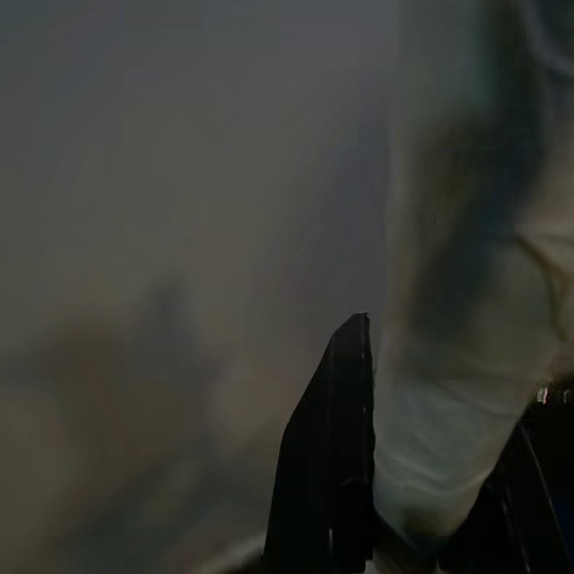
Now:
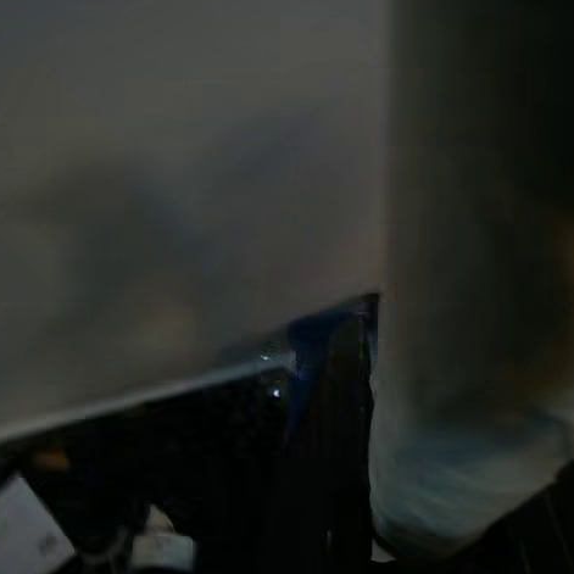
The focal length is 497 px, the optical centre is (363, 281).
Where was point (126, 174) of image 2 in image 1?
[183, 355]
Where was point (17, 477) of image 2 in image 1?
out of view
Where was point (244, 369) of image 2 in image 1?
hidden
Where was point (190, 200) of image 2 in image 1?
[240, 362]
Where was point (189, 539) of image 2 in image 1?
out of view
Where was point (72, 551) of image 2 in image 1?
out of view
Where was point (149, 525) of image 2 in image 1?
out of view
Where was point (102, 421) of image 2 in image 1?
out of view
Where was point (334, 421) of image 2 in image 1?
on the gripper
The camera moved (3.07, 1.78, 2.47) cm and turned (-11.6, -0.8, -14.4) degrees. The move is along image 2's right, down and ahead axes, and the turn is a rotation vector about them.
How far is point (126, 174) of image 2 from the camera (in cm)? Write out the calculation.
In image 1: (183, 355)
Lens distortion: small
With the camera's turn undone = (183, 355) rotated by (11.6, 0.8, 14.4) degrees = (191, 209)
Parallax in x = 191 − 126 = 65 px
Pixels from centre = 191 − 363 = -172 px
Depth = (focal length × move right − pixels from centre × move ahead) ÷ parallax = (497 × 3.07 − (-172) × 2.47) ÷ 65 = (1525.79 − (-424.84)) ÷ 65 = 1950.63 ÷ 65 = 30.0 cm
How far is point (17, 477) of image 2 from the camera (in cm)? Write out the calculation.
In image 1: out of view, so can't triangulate
Depth by eye ≈ 48.1 cm
